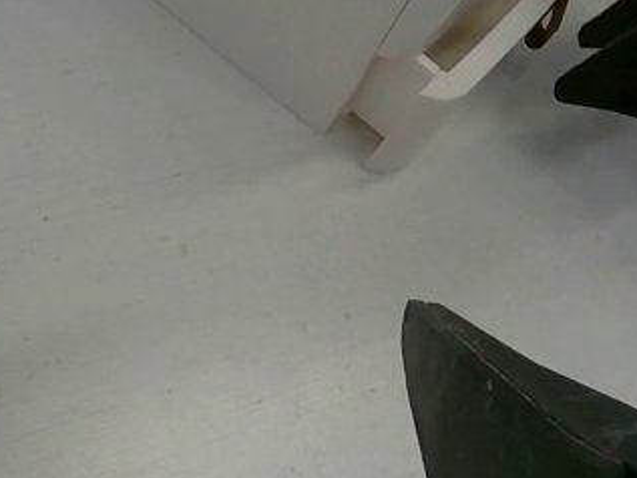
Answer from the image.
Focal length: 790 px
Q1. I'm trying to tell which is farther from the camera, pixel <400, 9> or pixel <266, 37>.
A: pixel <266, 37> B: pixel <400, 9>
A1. A

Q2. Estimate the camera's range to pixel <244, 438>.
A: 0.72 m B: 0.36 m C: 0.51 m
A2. B

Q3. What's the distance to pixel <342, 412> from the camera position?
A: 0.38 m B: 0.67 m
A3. A

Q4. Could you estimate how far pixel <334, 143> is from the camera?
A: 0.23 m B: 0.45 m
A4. B

